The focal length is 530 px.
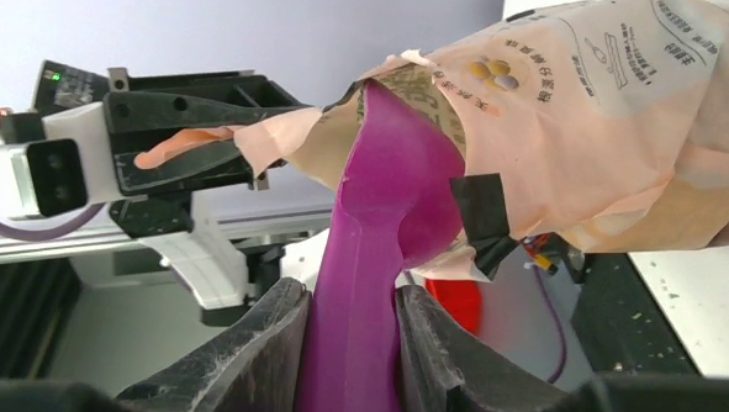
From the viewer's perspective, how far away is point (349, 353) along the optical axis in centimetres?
11.5

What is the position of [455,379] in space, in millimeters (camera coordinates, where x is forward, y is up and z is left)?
(77, -25, -13)

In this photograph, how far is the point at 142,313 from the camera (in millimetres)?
3625

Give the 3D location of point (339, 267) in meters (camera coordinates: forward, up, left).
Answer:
(0.136, -0.016, 0.006)

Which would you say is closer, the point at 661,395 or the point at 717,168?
the point at 661,395

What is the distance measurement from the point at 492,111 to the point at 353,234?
0.235 ft

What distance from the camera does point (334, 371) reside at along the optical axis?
0.364 feet

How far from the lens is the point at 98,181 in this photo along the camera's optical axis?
1.017 ft

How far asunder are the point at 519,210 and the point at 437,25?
1.983ft

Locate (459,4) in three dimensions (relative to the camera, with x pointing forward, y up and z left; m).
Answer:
(0.713, 0.267, -0.126)

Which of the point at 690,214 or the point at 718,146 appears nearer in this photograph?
the point at 718,146

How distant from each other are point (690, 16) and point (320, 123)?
161mm

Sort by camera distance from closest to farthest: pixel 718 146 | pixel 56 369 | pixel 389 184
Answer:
pixel 389 184 < pixel 718 146 < pixel 56 369

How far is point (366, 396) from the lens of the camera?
0.107m

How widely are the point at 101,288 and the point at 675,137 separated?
4123 mm

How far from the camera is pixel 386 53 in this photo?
751mm

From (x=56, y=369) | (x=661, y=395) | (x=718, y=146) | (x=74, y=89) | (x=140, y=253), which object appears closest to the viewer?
(x=661, y=395)

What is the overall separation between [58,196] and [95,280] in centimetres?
394.2

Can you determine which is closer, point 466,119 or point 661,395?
point 661,395

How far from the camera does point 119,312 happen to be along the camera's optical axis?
11.907 ft

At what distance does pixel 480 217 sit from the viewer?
18.1cm

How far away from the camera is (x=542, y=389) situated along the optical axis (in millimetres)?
71

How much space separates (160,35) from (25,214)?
48.5 cm
